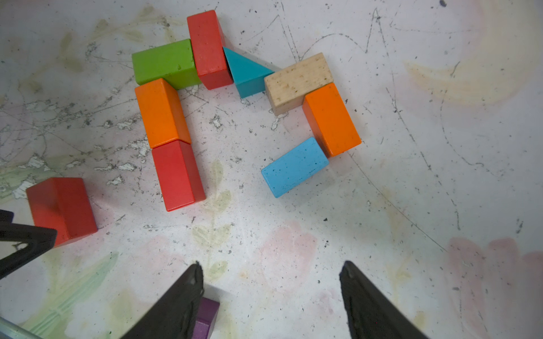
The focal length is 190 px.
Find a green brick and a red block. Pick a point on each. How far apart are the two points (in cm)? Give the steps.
Green brick: at (167, 61), depth ≈ 18.6 cm
Red block: at (61, 210), depth ≈ 18.1 cm
Gap in the image plane ≈ 16.6 cm
Depth gap = 18.6 - 18.1 = 0.5 cm
Total distance = √(gap in the image plane² + depth gap²) = √(16.6² + 0.5²) = 16.6 cm
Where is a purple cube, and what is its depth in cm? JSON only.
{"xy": [208, 310], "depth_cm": 18.1}
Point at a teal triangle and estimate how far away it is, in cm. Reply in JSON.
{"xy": [247, 71], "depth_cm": 18.1}
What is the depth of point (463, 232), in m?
0.191
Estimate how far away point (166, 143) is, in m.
0.182
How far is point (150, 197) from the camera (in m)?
0.208
